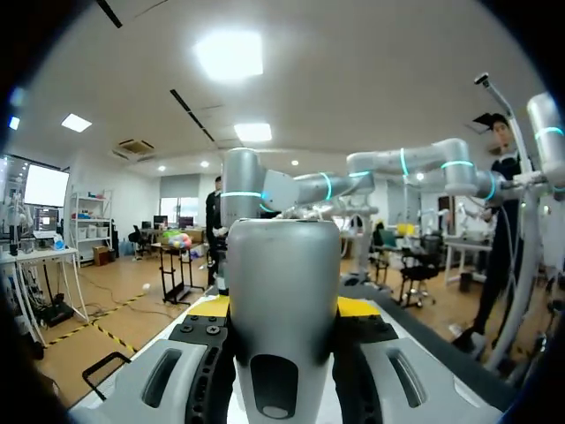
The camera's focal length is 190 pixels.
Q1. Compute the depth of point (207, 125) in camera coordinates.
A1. around 2.69 m

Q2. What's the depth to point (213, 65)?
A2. around 1.28 m

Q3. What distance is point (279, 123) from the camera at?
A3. around 2.81 m

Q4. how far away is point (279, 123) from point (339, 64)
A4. around 1.54 m

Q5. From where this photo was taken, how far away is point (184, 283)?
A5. around 2.50 m

